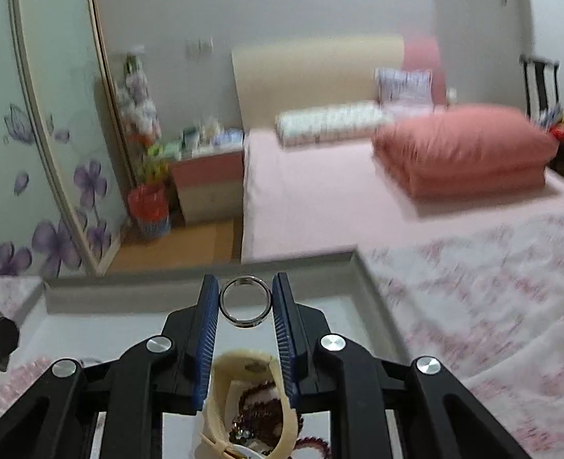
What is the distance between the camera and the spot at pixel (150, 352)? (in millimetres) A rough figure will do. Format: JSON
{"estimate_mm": 71}
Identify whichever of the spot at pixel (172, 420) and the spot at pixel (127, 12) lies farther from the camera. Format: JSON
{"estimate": "spot at pixel (127, 12)"}
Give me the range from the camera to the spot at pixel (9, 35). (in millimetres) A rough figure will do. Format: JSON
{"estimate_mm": 791}
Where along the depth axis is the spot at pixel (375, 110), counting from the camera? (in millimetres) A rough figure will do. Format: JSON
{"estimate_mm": 1776}
